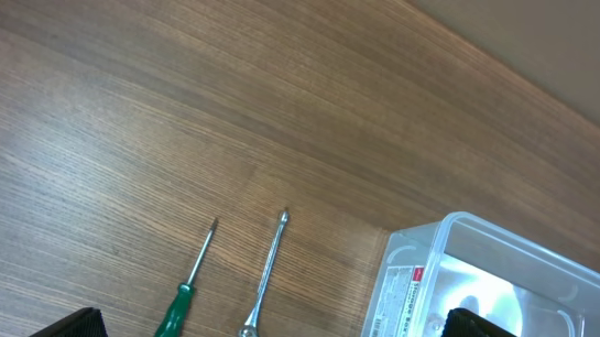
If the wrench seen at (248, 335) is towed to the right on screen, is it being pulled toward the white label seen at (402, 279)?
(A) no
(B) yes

B

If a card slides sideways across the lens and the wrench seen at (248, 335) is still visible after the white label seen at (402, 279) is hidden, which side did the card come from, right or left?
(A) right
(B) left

A

